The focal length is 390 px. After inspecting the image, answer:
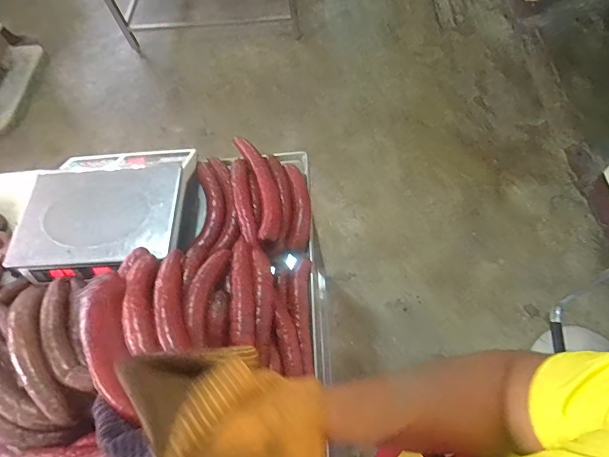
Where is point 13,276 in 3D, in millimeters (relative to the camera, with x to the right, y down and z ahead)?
(-622, 102, 884)

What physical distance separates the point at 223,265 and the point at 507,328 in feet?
4.216

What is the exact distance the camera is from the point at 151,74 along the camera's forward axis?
7.974 feet

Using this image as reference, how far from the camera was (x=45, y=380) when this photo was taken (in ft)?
2.058

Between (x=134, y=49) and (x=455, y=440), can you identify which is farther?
(x=134, y=49)

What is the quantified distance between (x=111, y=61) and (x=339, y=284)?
6.814ft

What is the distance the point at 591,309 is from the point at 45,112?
9.481 feet

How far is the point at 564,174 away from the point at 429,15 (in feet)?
4.312

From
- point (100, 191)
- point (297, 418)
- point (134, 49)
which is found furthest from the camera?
point (134, 49)

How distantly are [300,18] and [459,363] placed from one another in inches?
94.45

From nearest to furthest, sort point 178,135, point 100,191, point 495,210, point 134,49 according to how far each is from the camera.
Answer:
point 100,191, point 495,210, point 178,135, point 134,49

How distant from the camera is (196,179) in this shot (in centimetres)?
94.3

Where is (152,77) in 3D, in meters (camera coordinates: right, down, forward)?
(-0.908, -0.913, 2.409)

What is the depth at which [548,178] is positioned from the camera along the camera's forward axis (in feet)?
6.085

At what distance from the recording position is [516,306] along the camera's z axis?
1535 millimetres

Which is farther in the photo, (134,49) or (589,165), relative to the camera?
(134,49)

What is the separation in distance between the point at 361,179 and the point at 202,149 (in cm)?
86.0

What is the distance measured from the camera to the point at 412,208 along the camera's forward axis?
180.4 cm

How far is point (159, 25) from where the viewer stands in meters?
2.446

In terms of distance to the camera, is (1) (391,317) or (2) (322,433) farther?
(1) (391,317)

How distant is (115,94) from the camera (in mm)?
2327

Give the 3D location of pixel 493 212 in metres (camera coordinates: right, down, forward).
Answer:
(0.898, -0.078, 1.755)

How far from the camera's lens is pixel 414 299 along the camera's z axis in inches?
62.24
